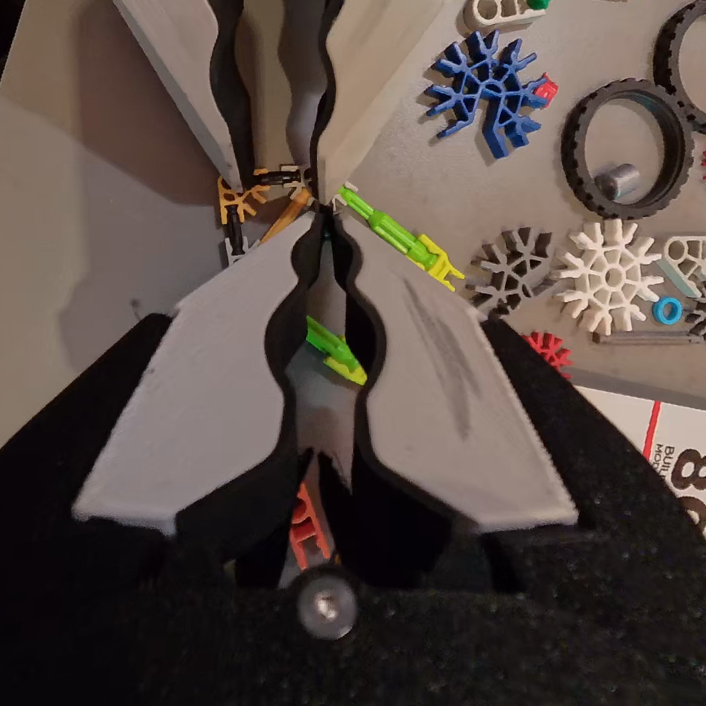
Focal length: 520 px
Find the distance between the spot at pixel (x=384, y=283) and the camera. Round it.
11 cm

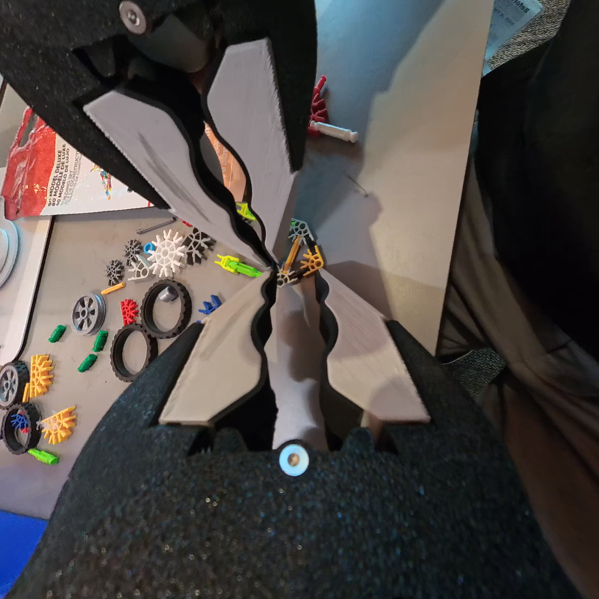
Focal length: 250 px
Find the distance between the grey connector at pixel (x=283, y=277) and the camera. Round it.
16 cm

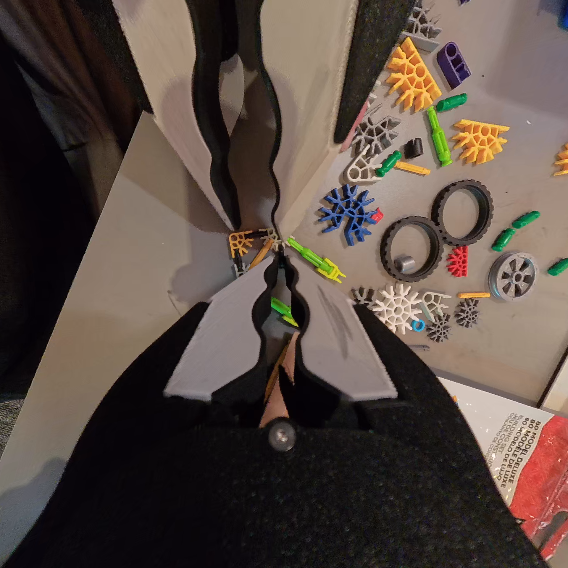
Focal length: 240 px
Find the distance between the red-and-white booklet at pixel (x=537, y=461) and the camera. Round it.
21 cm

